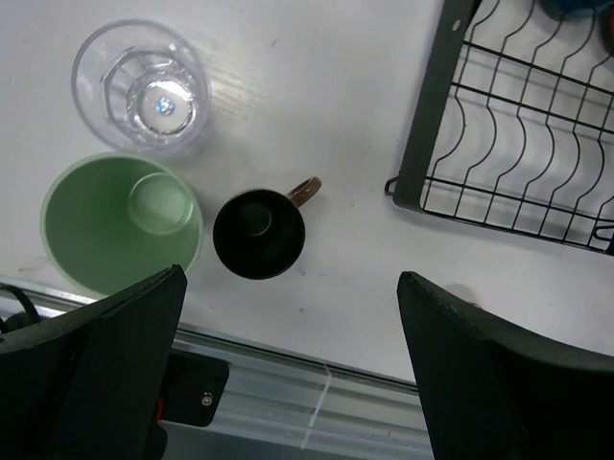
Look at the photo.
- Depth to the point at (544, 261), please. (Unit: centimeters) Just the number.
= 44
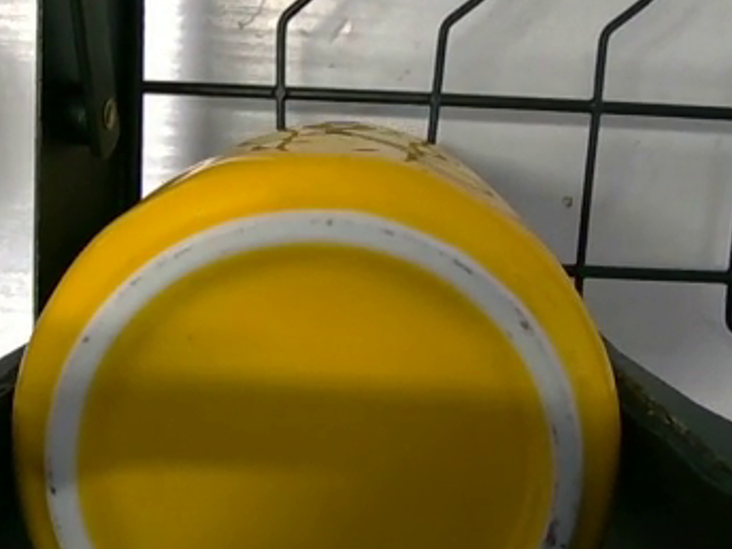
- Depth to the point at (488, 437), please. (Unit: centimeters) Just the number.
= 10
